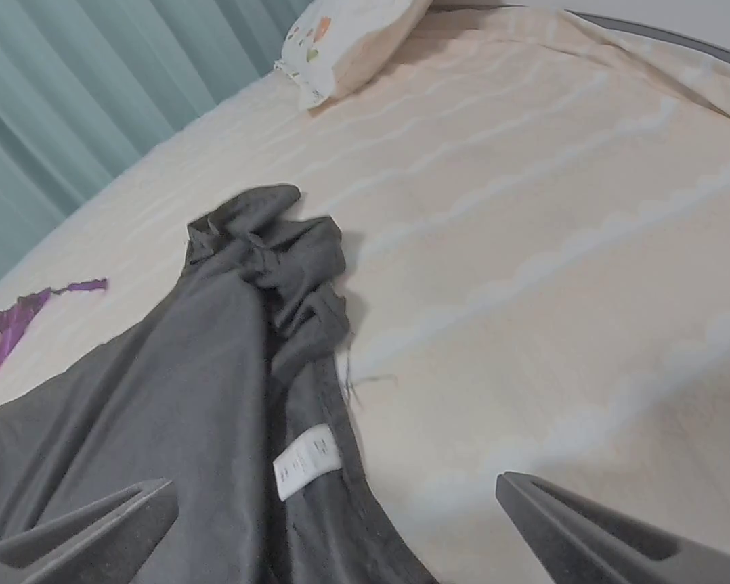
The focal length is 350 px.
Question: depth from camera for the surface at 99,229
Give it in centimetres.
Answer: About 62 centimetres.

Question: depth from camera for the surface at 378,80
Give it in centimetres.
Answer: About 48 centimetres.

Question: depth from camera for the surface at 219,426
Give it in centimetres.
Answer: About 16 centimetres.

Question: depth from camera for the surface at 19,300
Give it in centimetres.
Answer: About 48 centimetres.

